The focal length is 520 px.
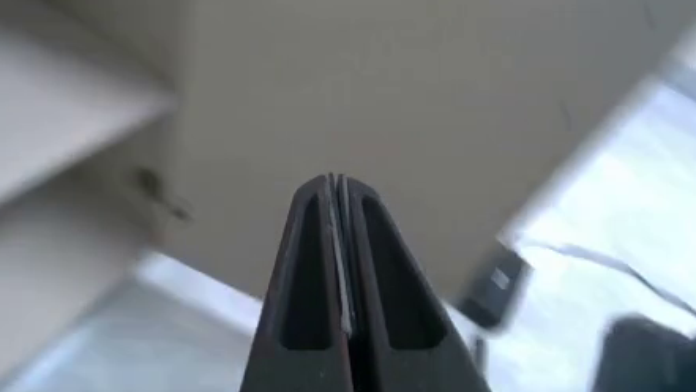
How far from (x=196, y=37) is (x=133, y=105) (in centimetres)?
10.2

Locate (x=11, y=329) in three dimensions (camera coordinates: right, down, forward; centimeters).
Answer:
(-41.2, 16.3, 58.6)

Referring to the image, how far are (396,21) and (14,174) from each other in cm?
34.8

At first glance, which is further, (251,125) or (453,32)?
(251,125)

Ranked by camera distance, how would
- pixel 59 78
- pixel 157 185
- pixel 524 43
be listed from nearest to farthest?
pixel 524 43 < pixel 59 78 < pixel 157 185

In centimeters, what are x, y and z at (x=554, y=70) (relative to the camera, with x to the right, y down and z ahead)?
(15.3, -9.4, 40.7)

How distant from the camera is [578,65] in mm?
400

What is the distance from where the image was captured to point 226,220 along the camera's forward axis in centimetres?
63.5

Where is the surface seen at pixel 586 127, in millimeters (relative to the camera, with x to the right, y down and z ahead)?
(185, -53, 426)

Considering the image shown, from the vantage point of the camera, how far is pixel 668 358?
1.473 ft

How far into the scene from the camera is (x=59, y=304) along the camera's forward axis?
2.060ft

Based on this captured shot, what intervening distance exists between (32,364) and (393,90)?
61.4 centimetres

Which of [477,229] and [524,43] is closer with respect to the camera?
[524,43]

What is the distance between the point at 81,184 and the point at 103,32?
0.897 ft

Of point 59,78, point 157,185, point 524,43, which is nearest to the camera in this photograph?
point 524,43

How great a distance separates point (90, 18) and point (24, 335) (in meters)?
0.385

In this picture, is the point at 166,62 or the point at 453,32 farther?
the point at 166,62

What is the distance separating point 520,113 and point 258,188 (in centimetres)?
29.0

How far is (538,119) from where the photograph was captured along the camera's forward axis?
43.4 centimetres

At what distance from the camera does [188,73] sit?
52.5 centimetres

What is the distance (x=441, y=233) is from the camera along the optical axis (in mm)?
539

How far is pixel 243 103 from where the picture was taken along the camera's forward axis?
521 mm

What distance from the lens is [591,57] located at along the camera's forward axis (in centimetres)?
39.3
